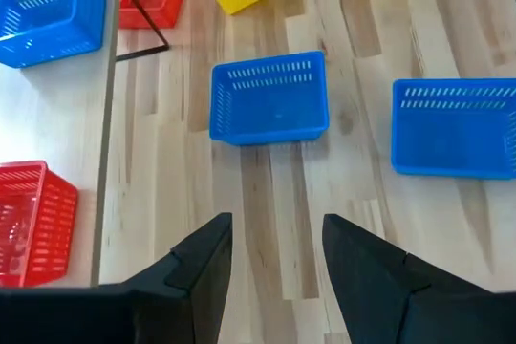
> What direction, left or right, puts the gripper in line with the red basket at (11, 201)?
left
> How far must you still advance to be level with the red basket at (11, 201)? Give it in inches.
approximately 8.3 inches
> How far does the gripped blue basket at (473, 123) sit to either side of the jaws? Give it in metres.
0.268 metres to the right
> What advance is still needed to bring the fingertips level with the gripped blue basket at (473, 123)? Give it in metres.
approximately 0.296 metres
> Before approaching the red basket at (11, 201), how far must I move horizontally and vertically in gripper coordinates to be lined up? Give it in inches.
11.0 inches to the left, 3.4 inches down
